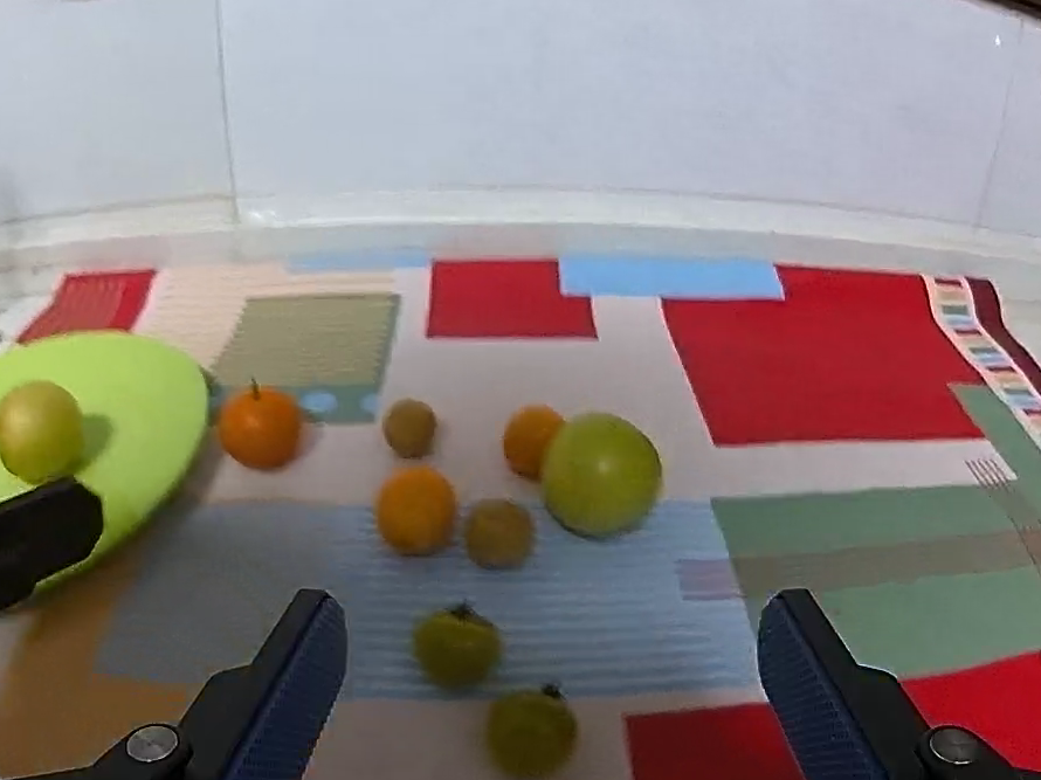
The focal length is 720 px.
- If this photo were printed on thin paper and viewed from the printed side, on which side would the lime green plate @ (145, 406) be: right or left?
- left
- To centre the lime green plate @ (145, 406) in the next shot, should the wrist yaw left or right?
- left
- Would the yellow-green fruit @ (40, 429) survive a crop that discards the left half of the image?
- no
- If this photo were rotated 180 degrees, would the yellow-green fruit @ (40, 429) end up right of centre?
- yes
